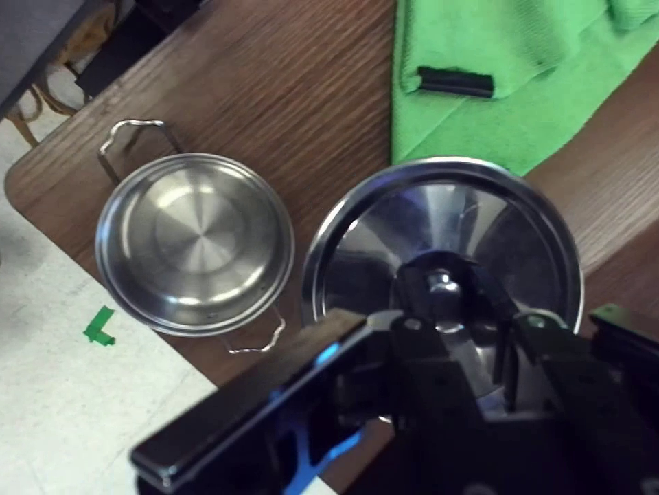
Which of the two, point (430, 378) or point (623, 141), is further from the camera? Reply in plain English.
When point (430, 378) and point (623, 141) are compared by camera distance, the farther is point (623, 141).
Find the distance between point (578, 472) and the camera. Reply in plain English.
The z-distance from the camera to point (578, 472) is 79 mm.
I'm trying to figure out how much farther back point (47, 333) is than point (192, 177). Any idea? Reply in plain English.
Taking point (192, 177) as the reference, point (47, 333) is farther away by 744 mm.
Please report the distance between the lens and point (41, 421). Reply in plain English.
The distance between the lens and point (41, 421) is 1059 mm.
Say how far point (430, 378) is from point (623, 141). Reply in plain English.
The 3D distance between point (430, 378) and point (623, 141) comes to 308 mm.
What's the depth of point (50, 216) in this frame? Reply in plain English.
The depth of point (50, 216) is 281 mm.
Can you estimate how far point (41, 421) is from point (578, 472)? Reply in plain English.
From point (578, 472) to point (41, 421) it is 1199 mm.
